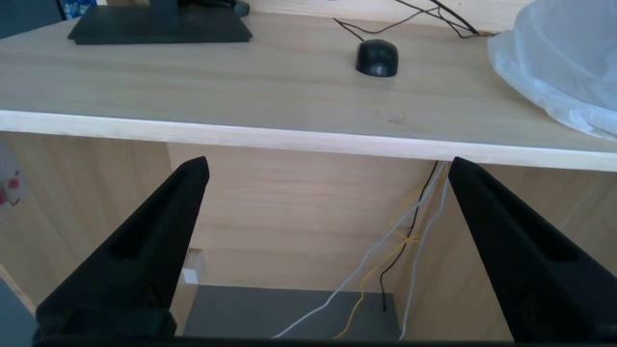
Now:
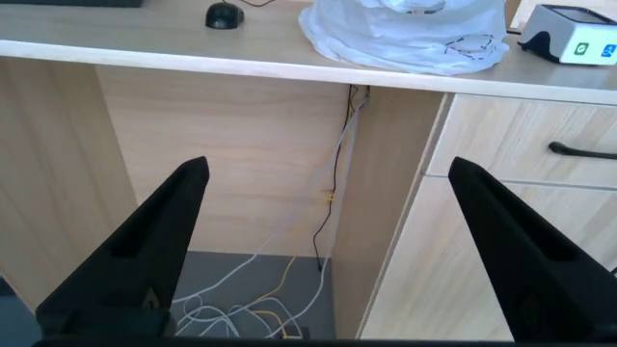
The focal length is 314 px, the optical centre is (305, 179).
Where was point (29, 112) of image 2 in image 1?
[104, 166]
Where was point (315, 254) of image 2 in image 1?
[381, 291]
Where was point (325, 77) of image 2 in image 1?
[586, 160]
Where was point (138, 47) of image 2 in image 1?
[331, 121]
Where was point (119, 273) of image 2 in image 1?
on the gripper
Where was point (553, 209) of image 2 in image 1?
out of view
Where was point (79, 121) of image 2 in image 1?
[145, 166]
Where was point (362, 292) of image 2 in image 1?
out of view
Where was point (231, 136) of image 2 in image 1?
[306, 172]
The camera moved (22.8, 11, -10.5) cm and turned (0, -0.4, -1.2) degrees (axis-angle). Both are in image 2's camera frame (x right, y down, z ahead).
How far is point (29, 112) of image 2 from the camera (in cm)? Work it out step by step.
Same point in image 1: (104, 166)
Lens distortion: small
With the camera's turn undone = (104, 166) rotated by (0, 0.4, 1.2) degrees = (107, 162)
Parallax in x = 107 − 29 = 78 px
Pixels from centre = 107 − 305 = -198 px
Depth = (focal length × move right − pixels from centre × move ahead) ÷ parallax = (314 × 22.8 − (-198) × (-10.5)) ÷ 78 = (7159.2 − 2079) ÷ 78 = 5080.2 ÷ 78 = 65.1 cm
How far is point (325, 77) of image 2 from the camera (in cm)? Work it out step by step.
Same point in image 1: (586, 160)
Lens distortion: too large to triangulate
Depth ≈ 37.6 cm
